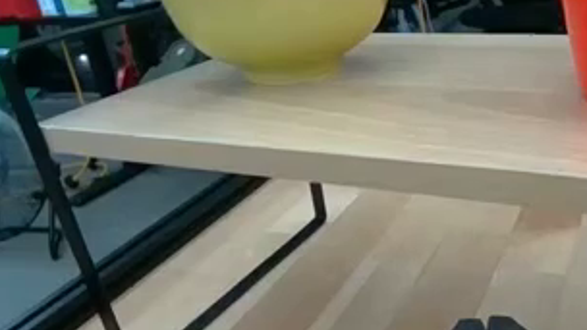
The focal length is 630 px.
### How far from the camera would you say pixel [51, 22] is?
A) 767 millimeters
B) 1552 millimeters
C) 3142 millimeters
C

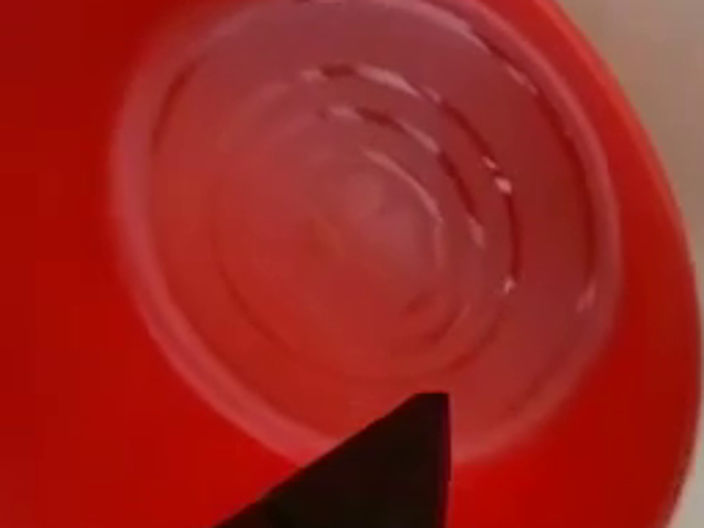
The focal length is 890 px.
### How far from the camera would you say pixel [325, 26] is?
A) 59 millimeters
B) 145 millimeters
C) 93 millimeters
B

